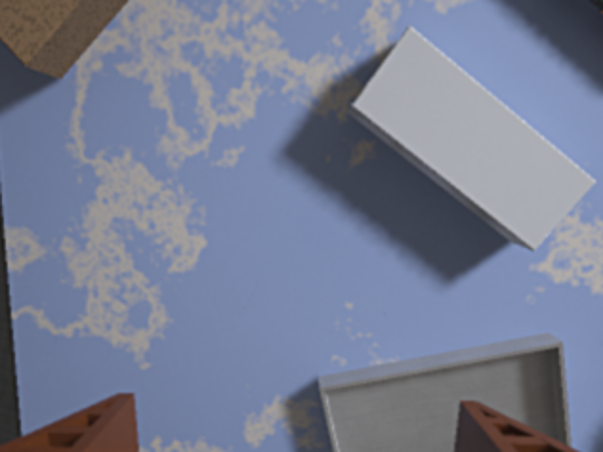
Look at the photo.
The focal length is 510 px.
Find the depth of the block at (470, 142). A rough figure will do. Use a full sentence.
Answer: Looking through the camera, the block at (470, 142) is about 23 centimetres away.
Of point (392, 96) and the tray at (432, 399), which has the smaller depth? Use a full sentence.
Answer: Looking at point (392, 96) and the tray at (432, 399), the camera sits closer to point (392, 96).
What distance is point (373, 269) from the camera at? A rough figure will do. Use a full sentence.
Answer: Point (373, 269) sits 26 centimetres from the camera.
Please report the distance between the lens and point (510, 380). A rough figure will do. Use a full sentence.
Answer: The camera sees point (510, 380) at a depth of 26 centimetres.
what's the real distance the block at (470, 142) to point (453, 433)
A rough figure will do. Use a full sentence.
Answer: As the crow flies, the block at (470, 142) to point (453, 433) is 15 centimetres.
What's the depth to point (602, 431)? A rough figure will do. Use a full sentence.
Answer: The picture puts point (602, 431) at a depth of 26 centimetres.
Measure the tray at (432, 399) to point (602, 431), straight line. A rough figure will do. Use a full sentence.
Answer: Measured point to point, the tray at (432, 399) and point (602, 431) are 9 centimetres apart.
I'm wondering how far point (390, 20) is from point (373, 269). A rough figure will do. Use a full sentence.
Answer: The real-world distance between point (373, 269) and point (390, 20) is approximately 11 centimetres.
